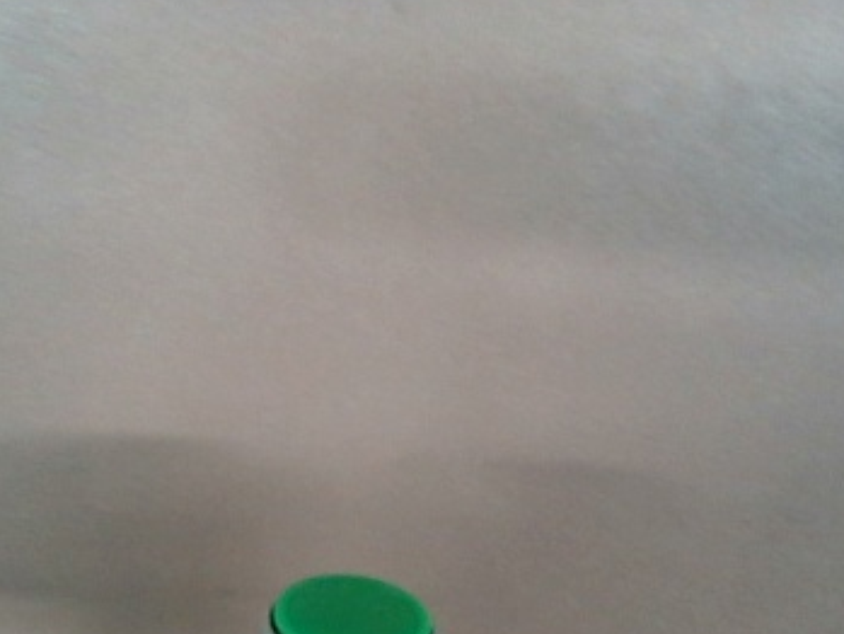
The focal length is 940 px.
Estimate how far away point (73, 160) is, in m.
0.20
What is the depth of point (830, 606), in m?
0.25
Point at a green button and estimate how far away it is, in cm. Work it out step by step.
Location: (342, 620)
Edges: (271, 615), (430, 629)
Apparent size = sqrt((430 - 271)^2 + (629 - 615)^2) = 160 px
Real size ≈ 2.4 cm
Distance from the camera = focal length * real size / apparent size = 940 * 2.4 / 160 = 14.1 cm
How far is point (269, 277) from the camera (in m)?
0.21
